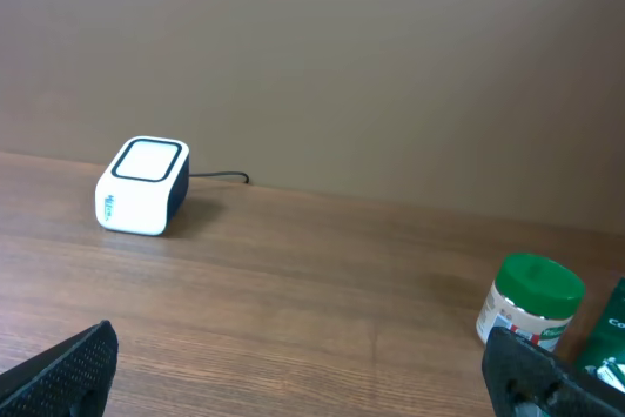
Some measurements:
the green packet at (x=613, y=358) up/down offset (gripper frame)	down 0.187 metres
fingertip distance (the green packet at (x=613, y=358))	0.371 metres
